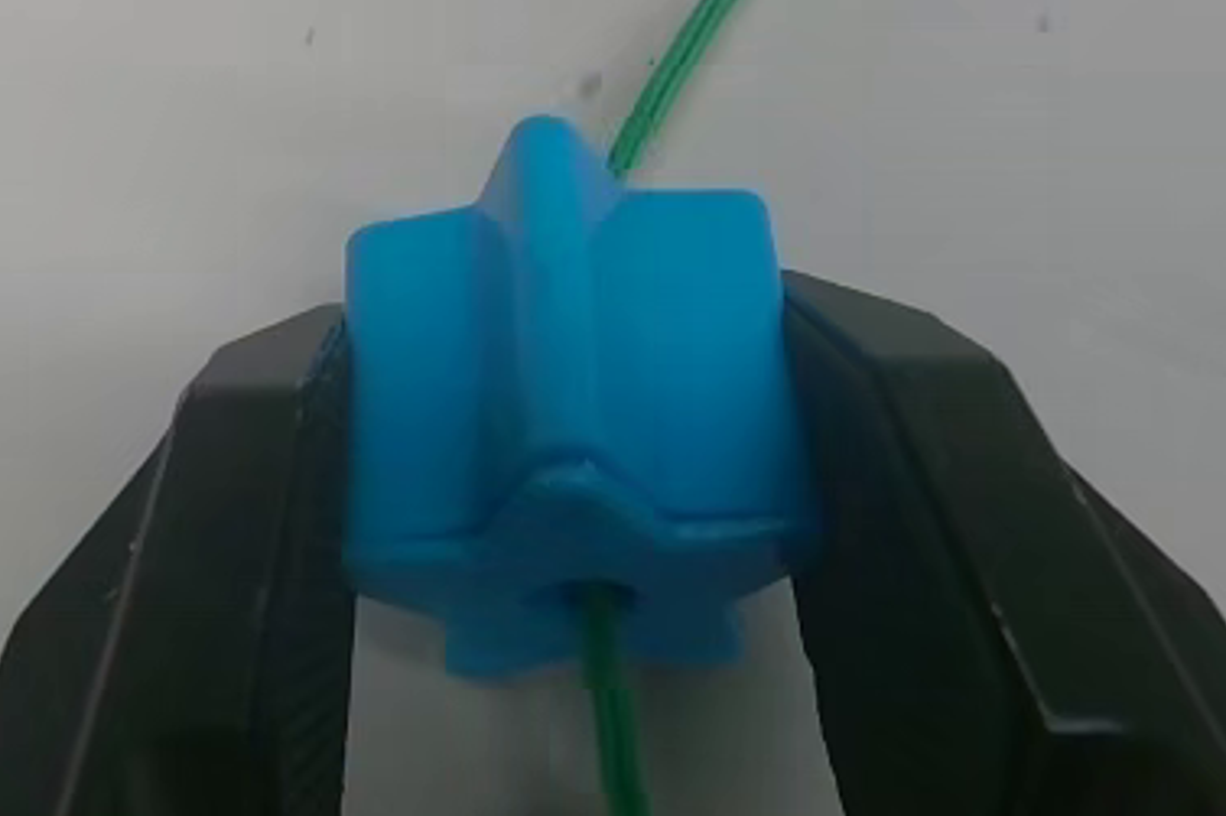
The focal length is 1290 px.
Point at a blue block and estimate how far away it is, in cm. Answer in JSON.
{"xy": [570, 385], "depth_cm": 7.8}
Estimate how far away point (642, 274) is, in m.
0.09
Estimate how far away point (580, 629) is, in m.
0.10
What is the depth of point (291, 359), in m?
0.08
